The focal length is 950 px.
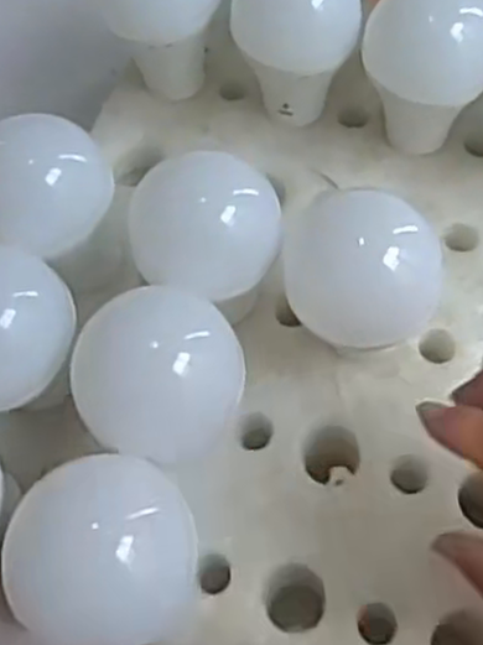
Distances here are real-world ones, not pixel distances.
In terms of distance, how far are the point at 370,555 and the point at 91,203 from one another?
19.5cm

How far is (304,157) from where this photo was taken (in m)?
0.504

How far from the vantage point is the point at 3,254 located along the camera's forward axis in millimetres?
397

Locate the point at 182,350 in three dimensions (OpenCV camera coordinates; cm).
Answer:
(-2.2, 1.0, 37.3)

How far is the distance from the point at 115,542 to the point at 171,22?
0.252 metres

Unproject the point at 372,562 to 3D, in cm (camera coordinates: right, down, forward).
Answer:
(5.7, 10.1, 42.7)

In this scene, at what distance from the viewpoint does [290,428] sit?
442 mm

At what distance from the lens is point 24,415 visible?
0.442m

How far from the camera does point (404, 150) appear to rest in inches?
19.87

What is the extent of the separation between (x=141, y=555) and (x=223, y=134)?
0.251m

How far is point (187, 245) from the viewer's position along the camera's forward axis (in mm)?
394

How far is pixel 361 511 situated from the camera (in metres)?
0.433

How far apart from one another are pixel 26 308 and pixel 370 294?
0.455ft

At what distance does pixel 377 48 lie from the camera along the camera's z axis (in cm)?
43.9

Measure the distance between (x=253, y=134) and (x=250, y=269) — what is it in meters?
0.143

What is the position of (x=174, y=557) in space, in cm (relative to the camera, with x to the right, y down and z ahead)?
(-2.3, 8.1, 35.6)

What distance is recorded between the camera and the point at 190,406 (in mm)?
374
